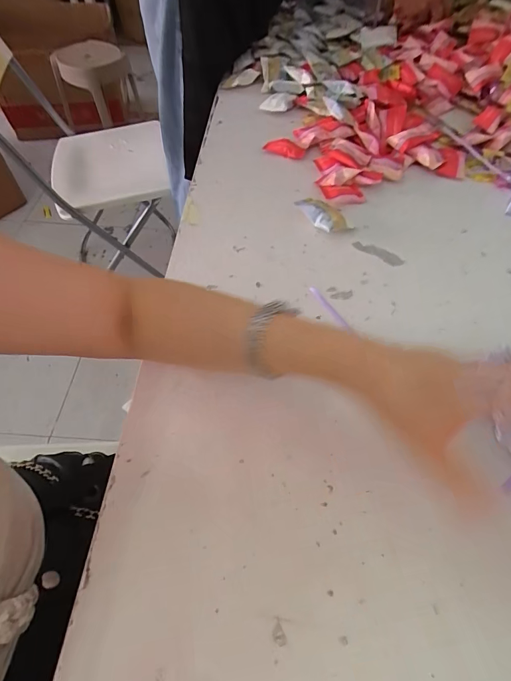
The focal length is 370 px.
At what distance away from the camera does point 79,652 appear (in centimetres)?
25.0

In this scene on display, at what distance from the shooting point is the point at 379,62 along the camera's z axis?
687mm

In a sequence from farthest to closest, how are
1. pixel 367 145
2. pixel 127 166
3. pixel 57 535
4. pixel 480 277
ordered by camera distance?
pixel 127 166 → pixel 367 145 → pixel 480 277 → pixel 57 535

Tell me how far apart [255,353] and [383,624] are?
21.1 cm

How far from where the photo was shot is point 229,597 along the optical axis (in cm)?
27.1

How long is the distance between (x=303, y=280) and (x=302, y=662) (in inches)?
13.70

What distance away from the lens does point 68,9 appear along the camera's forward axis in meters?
1.529

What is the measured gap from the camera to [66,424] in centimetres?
120.6

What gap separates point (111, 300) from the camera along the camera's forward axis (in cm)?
28.7

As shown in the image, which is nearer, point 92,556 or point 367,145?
point 92,556

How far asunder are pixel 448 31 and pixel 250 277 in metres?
0.683

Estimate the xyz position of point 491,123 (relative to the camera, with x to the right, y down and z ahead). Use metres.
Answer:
(0.388, -0.358, 0.614)

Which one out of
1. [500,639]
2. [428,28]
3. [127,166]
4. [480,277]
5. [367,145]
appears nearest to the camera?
[500,639]

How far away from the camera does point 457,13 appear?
79.0 centimetres

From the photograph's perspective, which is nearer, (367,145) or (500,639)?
(500,639)

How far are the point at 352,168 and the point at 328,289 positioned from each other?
0.211 m

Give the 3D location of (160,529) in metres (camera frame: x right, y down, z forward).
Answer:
(-0.075, 0.150, 0.295)

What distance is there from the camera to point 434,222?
19.76 inches

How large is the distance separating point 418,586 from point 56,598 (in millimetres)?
312

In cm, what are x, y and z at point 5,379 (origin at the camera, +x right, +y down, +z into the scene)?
(-83.6, 13.0, 124.9)

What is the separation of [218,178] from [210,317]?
353 millimetres

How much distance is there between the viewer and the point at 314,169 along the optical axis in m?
0.557

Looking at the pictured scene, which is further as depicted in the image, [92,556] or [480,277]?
[480,277]
